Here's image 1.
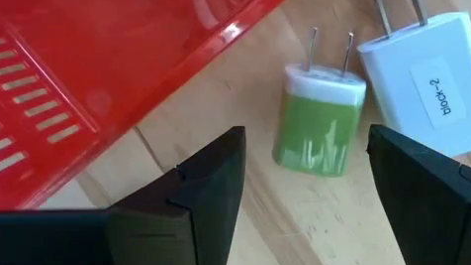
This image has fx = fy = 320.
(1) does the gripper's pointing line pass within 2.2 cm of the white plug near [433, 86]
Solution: no
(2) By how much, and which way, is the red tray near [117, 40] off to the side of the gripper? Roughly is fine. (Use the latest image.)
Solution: left 9 cm
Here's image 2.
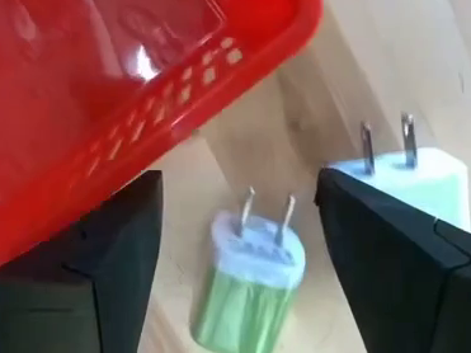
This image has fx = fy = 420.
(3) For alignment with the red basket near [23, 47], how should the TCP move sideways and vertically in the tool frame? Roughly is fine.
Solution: left 7 cm and up 3 cm
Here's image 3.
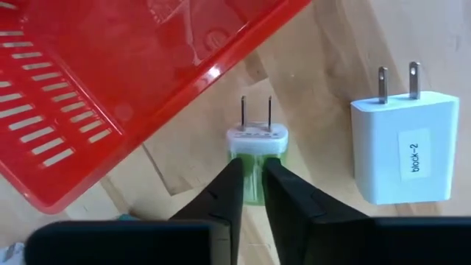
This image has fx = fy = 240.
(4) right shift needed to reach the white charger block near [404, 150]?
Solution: yes
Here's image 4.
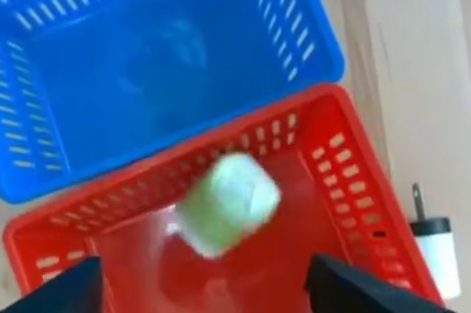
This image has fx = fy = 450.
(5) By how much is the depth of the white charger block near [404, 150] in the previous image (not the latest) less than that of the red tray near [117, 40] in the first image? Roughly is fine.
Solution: 4 cm
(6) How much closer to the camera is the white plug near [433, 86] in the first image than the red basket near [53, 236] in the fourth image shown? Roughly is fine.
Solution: 10 cm
